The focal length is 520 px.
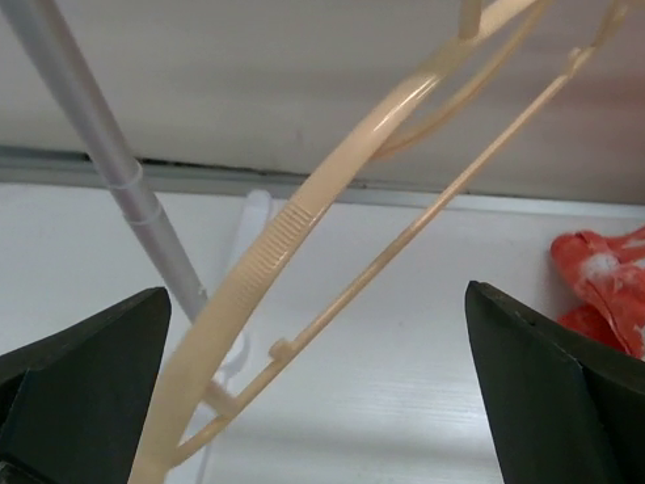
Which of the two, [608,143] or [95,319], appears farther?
[608,143]

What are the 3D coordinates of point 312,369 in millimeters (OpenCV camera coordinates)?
(-10, 127, 521)

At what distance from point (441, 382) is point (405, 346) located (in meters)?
0.048

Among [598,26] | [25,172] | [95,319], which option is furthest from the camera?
[25,172]

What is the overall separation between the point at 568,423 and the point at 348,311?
46.6cm

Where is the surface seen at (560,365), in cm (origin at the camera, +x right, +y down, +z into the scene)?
(4.1, 2.1, 8.8)

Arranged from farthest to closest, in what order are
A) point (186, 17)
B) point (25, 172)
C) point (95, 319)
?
point (25, 172) > point (186, 17) > point (95, 319)

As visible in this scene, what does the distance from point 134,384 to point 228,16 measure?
1.409 ft

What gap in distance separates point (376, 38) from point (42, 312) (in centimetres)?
46.2

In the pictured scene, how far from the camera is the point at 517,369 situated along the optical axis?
0.109 m

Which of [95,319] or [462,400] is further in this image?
[462,400]

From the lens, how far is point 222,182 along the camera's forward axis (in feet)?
2.157

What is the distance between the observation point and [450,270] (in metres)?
0.560

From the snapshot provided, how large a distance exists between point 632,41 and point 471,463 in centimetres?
39.8

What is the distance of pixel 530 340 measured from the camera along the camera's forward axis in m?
0.101

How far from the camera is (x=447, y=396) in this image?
49.3 centimetres

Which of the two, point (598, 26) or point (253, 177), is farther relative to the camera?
point (253, 177)

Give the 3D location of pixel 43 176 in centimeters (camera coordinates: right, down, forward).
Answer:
(-36.8, -8.7, 68.6)

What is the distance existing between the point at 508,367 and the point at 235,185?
0.568 metres

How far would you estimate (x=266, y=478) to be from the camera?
1.550 feet

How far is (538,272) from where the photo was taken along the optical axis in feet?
1.802

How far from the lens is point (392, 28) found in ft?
1.512

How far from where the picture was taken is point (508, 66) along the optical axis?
1.573ft
